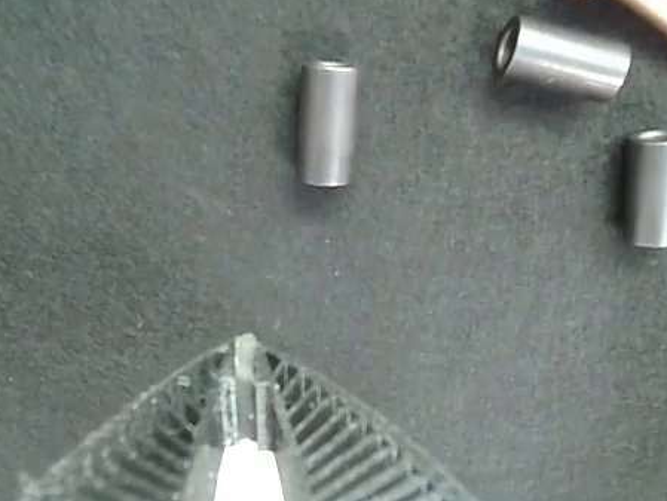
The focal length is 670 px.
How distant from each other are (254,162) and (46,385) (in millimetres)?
108

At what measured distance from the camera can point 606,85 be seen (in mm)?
196

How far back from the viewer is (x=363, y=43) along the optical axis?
7.92 inches

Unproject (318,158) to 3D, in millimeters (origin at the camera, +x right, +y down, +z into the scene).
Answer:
(-4, -27, 199)

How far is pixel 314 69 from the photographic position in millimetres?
195

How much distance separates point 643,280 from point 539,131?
6.4cm

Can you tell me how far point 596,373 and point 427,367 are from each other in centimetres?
6.0

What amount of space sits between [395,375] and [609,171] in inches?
3.80

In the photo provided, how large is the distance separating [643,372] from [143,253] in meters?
0.178

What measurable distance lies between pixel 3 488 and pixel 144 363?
76 millimetres

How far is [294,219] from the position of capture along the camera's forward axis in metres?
0.217

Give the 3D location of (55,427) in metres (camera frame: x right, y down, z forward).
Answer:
(-0.099, 0.063, 0.237)

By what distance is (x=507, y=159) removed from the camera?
21.4cm

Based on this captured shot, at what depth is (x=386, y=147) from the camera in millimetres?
211

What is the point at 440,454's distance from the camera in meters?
0.248

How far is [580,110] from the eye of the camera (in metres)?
0.210

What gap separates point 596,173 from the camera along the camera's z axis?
21.7 centimetres

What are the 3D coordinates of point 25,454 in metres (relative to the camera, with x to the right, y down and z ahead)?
(-0.111, 0.073, 0.240)
